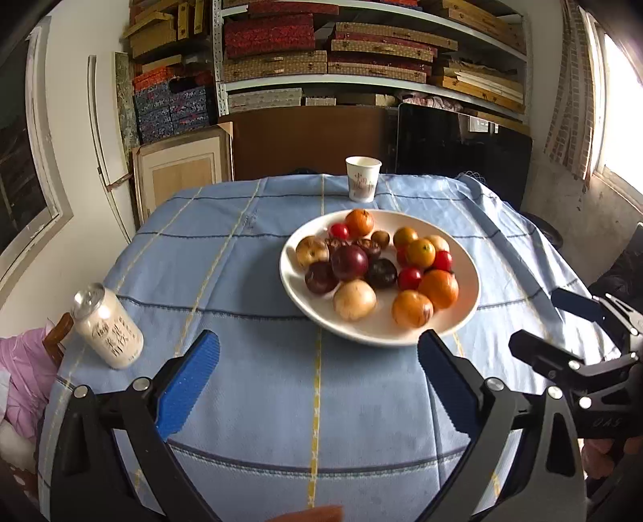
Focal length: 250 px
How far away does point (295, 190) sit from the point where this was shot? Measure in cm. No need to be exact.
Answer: 55
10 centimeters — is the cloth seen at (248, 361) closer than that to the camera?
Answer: no
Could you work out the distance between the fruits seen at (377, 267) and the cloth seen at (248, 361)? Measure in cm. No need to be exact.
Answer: 18
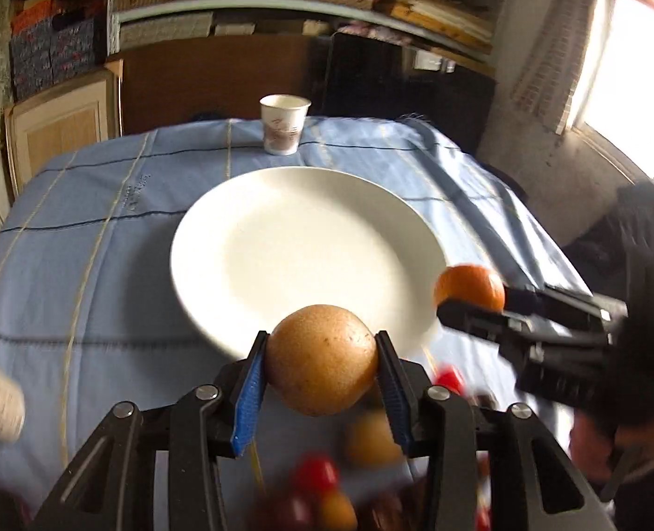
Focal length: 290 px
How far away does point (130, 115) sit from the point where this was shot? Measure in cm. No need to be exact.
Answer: 86
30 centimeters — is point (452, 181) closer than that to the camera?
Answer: no
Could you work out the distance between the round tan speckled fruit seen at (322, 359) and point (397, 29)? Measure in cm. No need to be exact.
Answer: 153
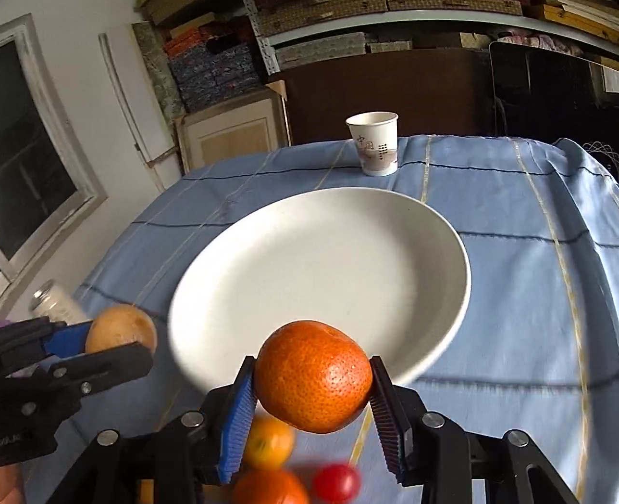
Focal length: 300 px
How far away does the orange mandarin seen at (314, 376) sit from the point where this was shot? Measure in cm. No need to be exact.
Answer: 9
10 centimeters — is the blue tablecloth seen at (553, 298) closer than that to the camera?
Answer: no
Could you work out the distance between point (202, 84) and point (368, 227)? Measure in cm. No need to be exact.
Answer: 153
